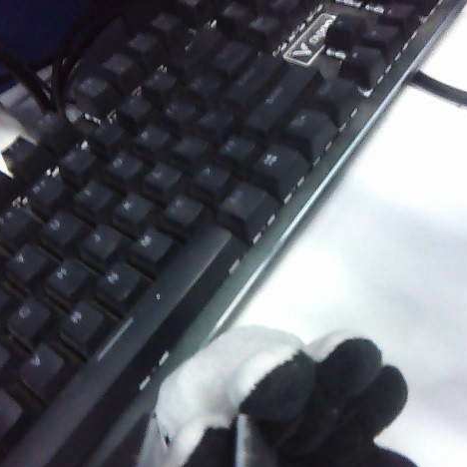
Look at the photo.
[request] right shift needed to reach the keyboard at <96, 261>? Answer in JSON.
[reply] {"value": false}
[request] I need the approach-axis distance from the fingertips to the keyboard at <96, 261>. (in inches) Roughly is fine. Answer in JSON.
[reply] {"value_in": 3}
